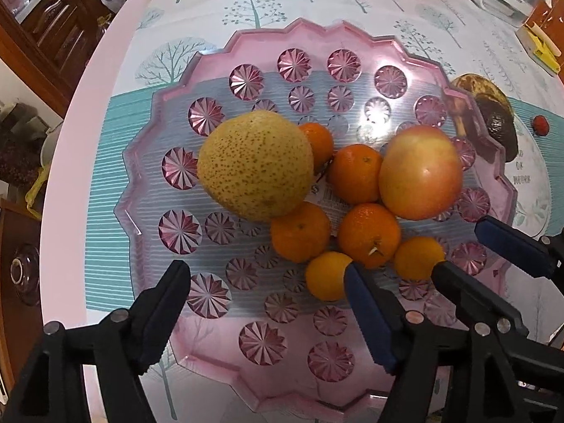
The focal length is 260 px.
With pixel x increasing to the right, is the red-yellow apple's x-coordinate minus the image centre's x positive or negative?
A. positive
B. negative

A. positive

If we keep only the pixel columns to the left of the speckled yellow pear's center, is the red-yellow apple's center kept?
A. no
B. yes

A. no

